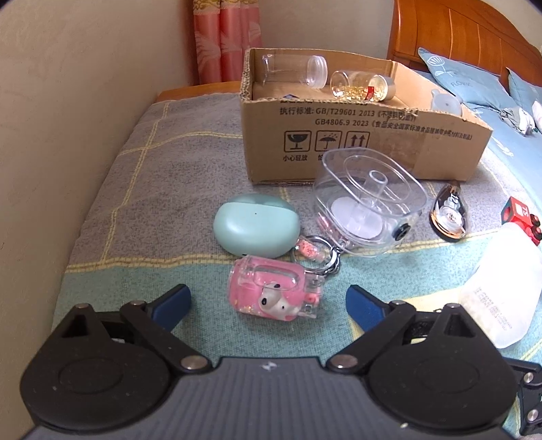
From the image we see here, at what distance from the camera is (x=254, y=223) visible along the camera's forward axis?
0.547 ft

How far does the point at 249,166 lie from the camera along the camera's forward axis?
0.203 m

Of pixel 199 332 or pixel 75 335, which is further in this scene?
pixel 199 332

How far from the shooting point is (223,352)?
130 millimetres

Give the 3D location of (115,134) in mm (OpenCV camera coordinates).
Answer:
(-195, -109, 266)

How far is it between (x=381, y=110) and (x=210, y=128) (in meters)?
0.191

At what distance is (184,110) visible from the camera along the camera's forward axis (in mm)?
326

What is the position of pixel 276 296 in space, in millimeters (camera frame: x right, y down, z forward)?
(3, 39, 127)

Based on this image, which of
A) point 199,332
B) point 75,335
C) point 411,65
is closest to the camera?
point 75,335

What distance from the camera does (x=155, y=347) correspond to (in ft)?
0.207

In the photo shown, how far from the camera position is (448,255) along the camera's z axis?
173 mm

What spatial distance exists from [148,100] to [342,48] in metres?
1.238

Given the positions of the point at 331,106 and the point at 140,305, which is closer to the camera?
the point at 140,305

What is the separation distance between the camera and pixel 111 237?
182mm

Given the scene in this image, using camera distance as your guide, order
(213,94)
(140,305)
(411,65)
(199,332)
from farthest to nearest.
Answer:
(411,65)
(213,94)
(199,332)
(140,305)

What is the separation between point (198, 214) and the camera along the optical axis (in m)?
0.197

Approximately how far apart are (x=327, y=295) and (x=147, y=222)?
0.490 feet

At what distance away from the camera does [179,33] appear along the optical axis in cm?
48.7

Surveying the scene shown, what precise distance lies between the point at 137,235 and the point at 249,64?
22.0cm

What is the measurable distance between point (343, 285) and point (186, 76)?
661mm

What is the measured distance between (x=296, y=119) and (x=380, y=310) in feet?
0.446

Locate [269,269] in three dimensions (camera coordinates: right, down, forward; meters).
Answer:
(-0.001, 0.027, 0.136)

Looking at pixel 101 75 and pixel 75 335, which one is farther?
pixel 101 75
